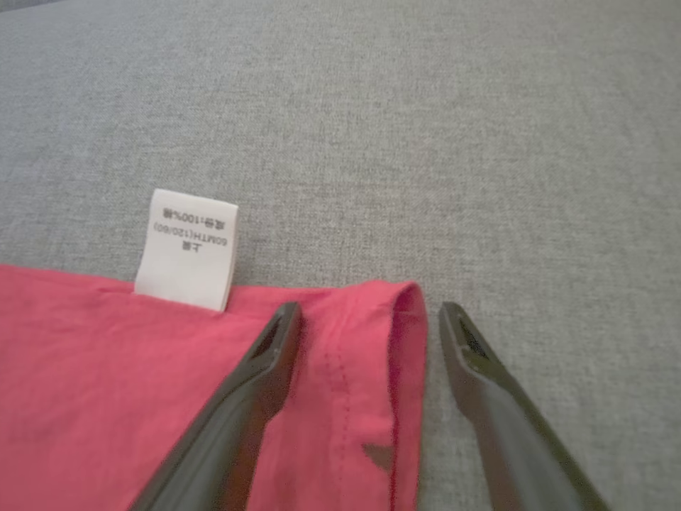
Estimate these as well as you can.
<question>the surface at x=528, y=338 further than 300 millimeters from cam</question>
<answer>no</answer>
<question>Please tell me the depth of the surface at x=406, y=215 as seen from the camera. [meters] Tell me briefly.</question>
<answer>The surface at x=406, y=215 is at a depth of 0.132 meters.</answer>
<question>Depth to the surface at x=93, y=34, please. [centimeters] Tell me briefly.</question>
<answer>Relative to the camera, the surface at x=93, y=34 sits at a depth of 20.9 centimeters.</answer>
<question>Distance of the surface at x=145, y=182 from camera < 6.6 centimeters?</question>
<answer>no</answer>
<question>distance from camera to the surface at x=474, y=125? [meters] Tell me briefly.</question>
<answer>The depth of the surface at x=474, y=125 is 0.152 meters.</answer>
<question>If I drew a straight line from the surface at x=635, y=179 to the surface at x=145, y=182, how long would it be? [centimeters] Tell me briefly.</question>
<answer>The 3D distance between the surface at x=635, y=179 and the surface at x=145, y=182 comes to 19.6 centimeters.</answer>
